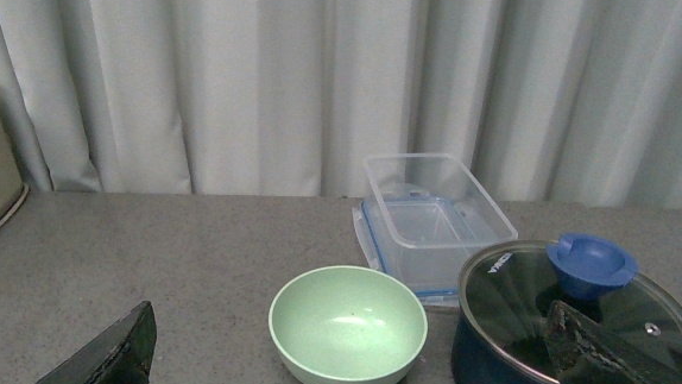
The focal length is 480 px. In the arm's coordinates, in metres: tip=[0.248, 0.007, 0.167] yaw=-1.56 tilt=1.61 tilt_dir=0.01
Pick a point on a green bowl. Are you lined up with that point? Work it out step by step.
Green bowl: at (349, 332)
Spot straight below the gripper: below the picture
Error right in the picture ~ 0.030 m
Error up in the picture ~ 0.267 m
Picture right, in the arm's axes = (cos(yaw), sin(yaw)) = (cos(-1.56), sin(-1.56)) = (0.011, -1.000)
Picture up, in the arm's axes = (-sin(yaw), cos(yaw)) = (1.000, 0.011)
Move = error right * picture right + error up * picture up = 0.030 * (0.011, -1.000) + 0.267 * (1.000, 0.011) = (0.267, -0.027) m
Target = tip + move = (0.248, 0.007) + (0.267, -0.027) = (0.515, -0.020) m
Distance to move = sqrt(0.267**2 + (-0.027)**2) = 0.268 m
Lined up (within 0.02 m)? 0.268 >= 0.02, so no
